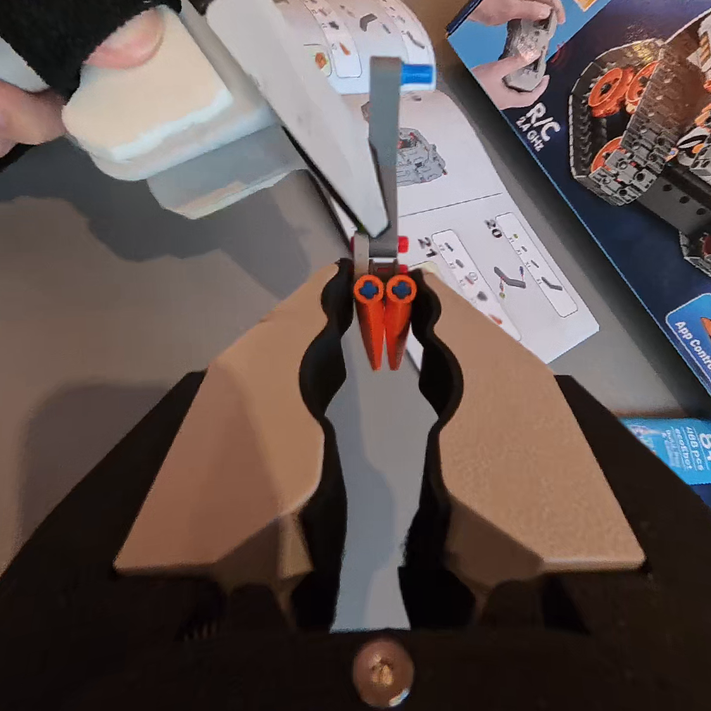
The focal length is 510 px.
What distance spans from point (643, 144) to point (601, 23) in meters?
0.071

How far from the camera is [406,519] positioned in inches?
7.90

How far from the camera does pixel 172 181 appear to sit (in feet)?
0.529

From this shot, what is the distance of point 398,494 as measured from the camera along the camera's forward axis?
8.03 inches

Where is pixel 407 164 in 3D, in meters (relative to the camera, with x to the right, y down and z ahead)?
(0.030, -0.107, 0.270)

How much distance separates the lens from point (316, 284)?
123mm

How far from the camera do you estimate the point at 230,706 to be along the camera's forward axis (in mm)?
52

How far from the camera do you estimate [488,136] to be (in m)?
0.321

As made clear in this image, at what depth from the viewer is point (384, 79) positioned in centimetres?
11.9

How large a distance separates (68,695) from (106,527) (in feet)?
0.066

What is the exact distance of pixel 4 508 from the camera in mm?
158

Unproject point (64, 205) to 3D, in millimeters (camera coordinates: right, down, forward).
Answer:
(-109, -59, 199)

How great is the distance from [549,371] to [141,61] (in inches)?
4.63

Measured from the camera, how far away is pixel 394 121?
0.126m

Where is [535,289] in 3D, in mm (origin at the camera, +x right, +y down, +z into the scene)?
(103, -40, 278)

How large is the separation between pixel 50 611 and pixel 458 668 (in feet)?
0.154
